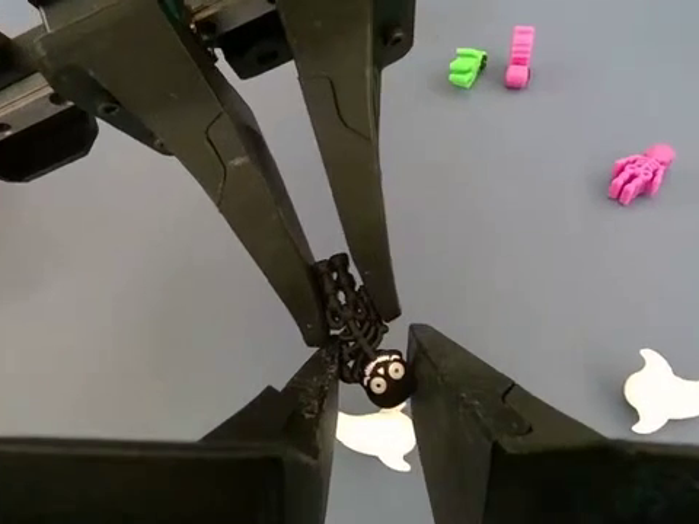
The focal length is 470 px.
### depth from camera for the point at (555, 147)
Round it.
10 in

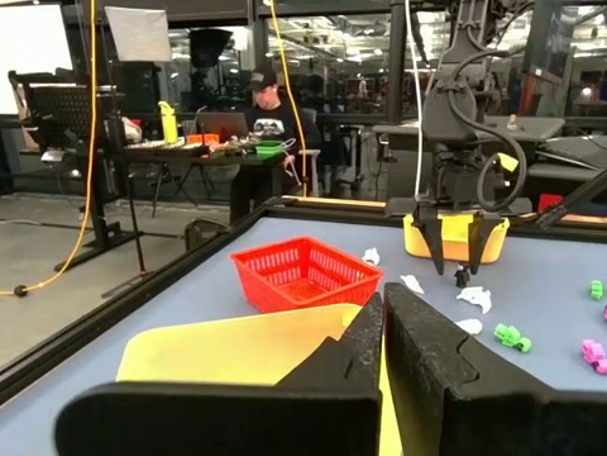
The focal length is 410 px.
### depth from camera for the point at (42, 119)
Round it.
91 in

